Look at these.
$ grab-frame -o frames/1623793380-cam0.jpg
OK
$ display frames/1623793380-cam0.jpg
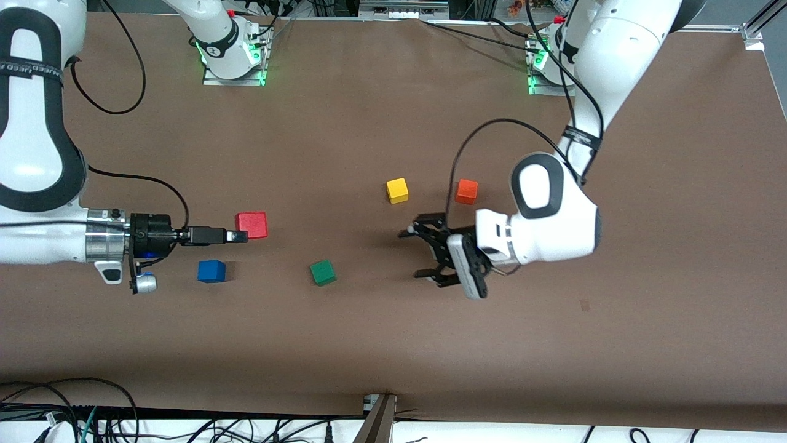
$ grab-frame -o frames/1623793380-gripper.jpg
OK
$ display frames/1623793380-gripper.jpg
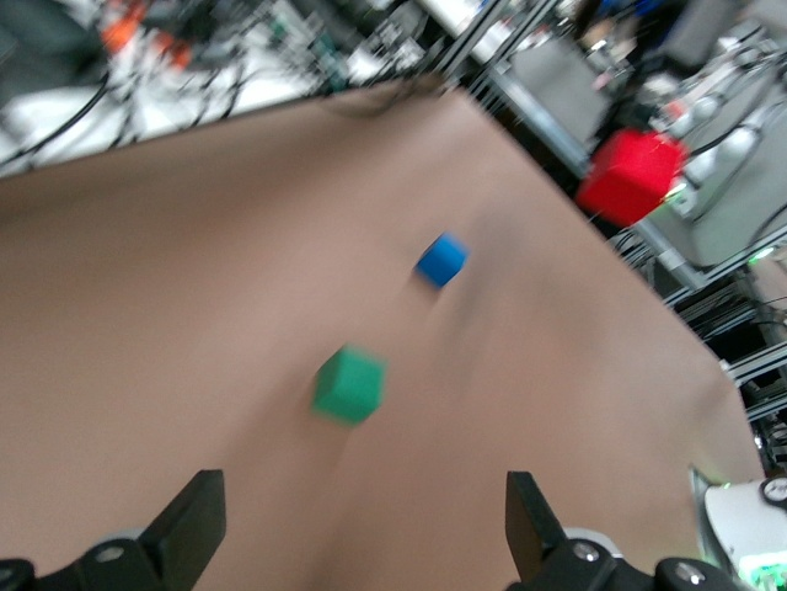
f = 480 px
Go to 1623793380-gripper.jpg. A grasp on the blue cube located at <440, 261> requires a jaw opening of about 0.053 m.
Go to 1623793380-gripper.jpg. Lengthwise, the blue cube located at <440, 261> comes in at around 0.075 m.
